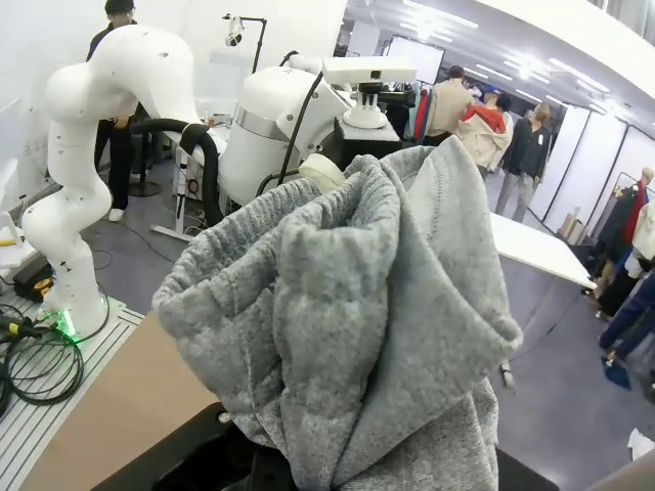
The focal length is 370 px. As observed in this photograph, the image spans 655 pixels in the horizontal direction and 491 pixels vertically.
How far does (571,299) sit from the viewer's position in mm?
3329

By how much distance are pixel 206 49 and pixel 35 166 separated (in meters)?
1.707

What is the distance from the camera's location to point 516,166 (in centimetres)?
387.3

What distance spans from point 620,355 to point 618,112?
13.670 feet

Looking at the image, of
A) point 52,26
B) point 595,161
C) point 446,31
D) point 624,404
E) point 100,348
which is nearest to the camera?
point 100,348

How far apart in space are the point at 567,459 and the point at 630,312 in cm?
159.5

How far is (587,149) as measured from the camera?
4.499 meters

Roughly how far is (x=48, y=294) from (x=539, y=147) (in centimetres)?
457.8

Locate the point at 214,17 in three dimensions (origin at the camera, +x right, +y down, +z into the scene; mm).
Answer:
(-1240, -2638, 3328)

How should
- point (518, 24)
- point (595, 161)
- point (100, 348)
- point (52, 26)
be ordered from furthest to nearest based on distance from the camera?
point (595, 161) > point (518, 24) > point (52, 26) > point (100, 348)

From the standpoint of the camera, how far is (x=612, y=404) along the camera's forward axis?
2051mm

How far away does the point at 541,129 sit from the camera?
143.88 inches

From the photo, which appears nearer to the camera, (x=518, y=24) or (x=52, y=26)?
(x=52, y=26)

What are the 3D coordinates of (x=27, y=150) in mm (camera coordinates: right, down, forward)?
(-2386, -858, 2155)

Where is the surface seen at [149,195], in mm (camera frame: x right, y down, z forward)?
(-1639, -581, 3124)

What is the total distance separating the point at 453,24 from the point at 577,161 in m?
2.816

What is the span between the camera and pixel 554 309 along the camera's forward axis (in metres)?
3.086

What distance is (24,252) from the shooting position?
2.971ft

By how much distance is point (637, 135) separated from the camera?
3.493 meters

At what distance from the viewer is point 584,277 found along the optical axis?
1680 millimetres

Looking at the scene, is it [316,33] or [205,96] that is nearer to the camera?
[205,96]

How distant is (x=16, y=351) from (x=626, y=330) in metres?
3.865

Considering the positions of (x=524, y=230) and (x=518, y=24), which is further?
(x=518, y=24)
